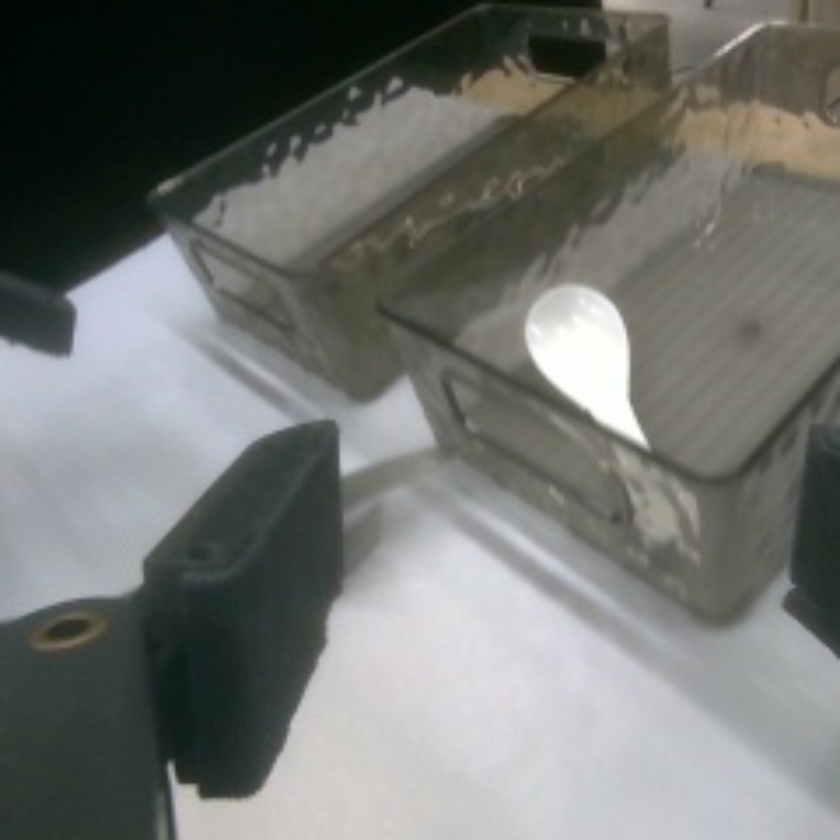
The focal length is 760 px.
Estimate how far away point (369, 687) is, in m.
0.26
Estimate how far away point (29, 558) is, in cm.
33.5
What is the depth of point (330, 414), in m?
0.36
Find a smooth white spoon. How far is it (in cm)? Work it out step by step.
Location: (575, 323)
Opposite edges: (546, 375), (629, 361)
Size in the image = √((629 - 546)² + (375 - 361)²) = 84 px
Physical size ≈ 3.5 cm
Depth = focal length · physical size / size in the image = 760 · 3.5 / 84 = 31.7 cm
